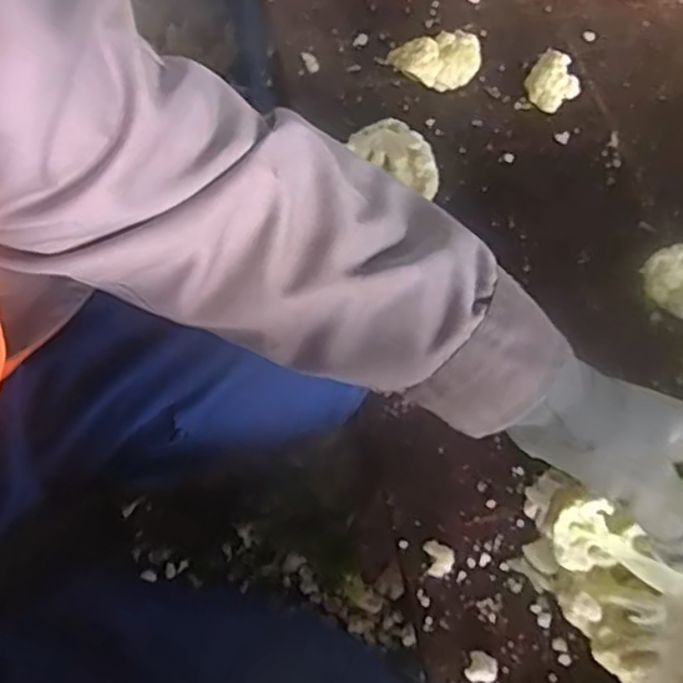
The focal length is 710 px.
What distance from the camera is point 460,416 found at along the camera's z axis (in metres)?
0.383

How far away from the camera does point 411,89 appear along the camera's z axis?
64.3cm

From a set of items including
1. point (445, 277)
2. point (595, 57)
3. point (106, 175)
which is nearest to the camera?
point (106, 175)

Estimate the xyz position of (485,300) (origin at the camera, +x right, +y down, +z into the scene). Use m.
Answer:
(0.070, -0.022, 0.369)

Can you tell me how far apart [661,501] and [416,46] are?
1.372 ft

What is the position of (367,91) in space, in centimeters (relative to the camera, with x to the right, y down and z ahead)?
(2.2, -23.2, 64.3)

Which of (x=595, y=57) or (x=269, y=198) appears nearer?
(x=269, y=198)

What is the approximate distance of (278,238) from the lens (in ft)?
1.071

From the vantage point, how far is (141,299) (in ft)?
1.185

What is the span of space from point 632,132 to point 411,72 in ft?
0.651

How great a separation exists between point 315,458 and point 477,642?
1.148 ft

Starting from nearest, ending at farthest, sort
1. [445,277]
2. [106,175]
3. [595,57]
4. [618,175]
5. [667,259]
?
[106,175]
[445,277]
[667,259]
[618,175]
[595,57]

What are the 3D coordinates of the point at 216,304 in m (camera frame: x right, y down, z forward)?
(-0.061, -0.019, 0.337)

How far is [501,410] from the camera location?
37.7 centimetres

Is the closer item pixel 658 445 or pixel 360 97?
pixel 658 445

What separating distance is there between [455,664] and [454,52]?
46.9 cm

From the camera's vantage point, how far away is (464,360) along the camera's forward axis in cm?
36.4

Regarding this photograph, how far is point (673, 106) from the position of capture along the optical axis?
0.655 m

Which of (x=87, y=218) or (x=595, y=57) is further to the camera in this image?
(x=595, y=57)

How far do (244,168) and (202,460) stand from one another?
1.681ft

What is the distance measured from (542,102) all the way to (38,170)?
501 millimetres

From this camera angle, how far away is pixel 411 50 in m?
0.613

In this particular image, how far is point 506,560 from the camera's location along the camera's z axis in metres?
0.466
